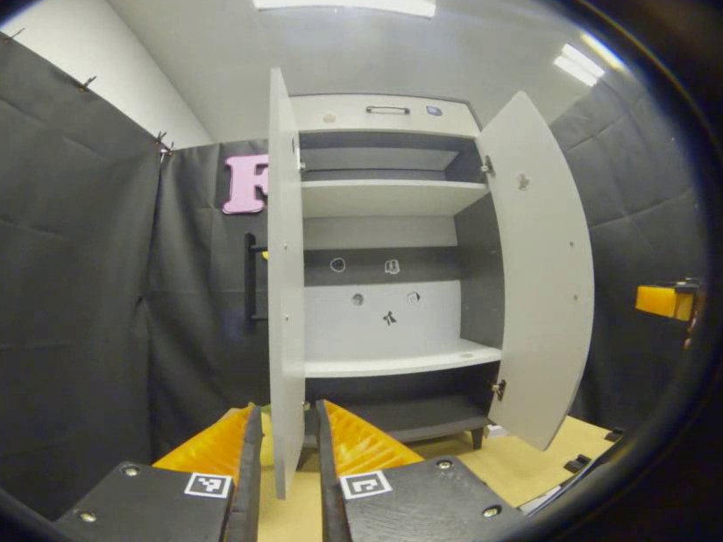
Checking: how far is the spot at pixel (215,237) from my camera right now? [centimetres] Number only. 82.9
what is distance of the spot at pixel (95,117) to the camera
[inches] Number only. 19.0
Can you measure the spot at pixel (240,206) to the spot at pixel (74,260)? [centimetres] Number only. 59.1
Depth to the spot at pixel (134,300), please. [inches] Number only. 28.5
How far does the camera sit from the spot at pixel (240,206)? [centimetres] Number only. 85.8
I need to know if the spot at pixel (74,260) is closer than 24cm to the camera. No.
